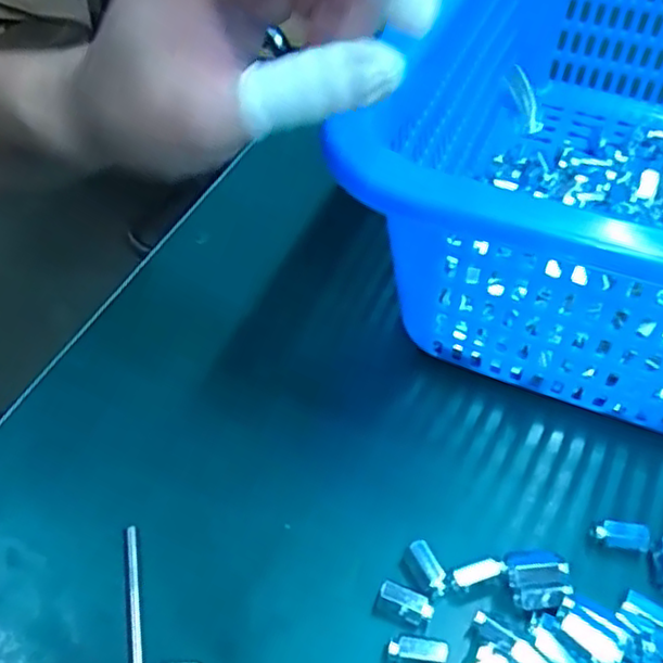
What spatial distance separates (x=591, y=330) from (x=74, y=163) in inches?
8.16

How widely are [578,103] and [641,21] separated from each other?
0.210 feet

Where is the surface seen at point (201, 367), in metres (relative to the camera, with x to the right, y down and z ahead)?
(-0.065, 0.018, 0.349)

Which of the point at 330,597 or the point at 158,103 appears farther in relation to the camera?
the point at 330,597

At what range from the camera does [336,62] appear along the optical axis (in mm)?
195

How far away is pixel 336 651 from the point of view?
0.265 meters

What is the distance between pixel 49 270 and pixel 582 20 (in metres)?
1.399

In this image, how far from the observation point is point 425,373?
1.148 ft

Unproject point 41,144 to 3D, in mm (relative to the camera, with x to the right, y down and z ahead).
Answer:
(-106, -68, 256)

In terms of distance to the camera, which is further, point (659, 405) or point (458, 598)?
point (659, 405)

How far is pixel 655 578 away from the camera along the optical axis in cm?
28.4

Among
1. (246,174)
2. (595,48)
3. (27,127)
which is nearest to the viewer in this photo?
(27,127)

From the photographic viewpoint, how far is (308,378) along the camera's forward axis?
0.345 metres

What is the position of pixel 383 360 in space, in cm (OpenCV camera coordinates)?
(2.6, 1.5, 35.3)

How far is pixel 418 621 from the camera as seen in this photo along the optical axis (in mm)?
268

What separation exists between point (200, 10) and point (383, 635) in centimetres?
22.8

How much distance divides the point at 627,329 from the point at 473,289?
6.1cm

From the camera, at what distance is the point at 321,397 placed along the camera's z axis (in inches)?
13.36

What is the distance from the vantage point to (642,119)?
498 mm

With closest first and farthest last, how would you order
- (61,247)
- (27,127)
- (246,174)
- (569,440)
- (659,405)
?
(27,127) → (659,405) → (569,440) → (246,174) → (61,247)

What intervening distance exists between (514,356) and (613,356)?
4.5 cm

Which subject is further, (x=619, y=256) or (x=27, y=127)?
(x=27, y=127)

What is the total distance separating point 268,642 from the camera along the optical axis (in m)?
0.267
